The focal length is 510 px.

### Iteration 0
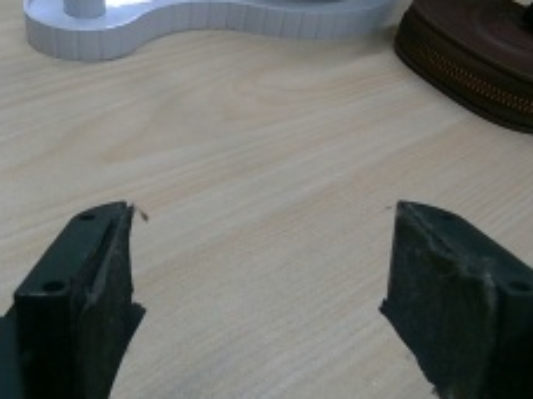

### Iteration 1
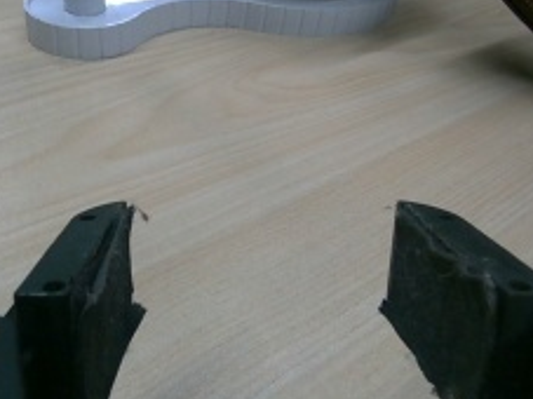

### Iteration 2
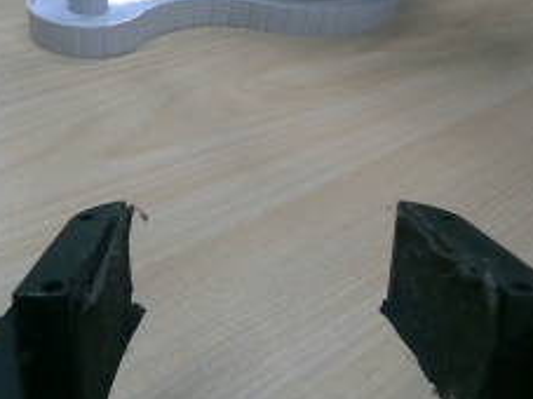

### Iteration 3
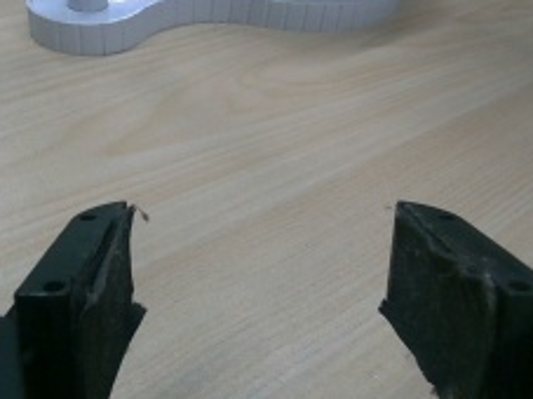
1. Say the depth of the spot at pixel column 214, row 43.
~25.5 cm
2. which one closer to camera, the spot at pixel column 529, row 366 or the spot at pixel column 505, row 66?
the spot at pixel column 529, row 366
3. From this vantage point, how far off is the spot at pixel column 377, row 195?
~18.8 cm
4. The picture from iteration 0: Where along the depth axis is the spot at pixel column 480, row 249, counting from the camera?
~8.3 cm
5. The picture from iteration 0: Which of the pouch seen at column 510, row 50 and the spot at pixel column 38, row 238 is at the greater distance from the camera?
the pouch seen at column 510, row 50
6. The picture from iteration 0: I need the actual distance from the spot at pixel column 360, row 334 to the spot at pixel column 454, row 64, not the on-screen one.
~16.4 cm
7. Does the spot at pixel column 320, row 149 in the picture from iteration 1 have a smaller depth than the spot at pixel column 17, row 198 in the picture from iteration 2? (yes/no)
no
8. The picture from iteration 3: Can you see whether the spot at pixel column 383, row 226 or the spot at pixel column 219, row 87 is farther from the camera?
the spot at pixel column 219, row 87
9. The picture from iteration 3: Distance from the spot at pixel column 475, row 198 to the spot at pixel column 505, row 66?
~12.5 cm
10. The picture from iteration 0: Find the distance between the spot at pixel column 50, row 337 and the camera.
~6.5 cm
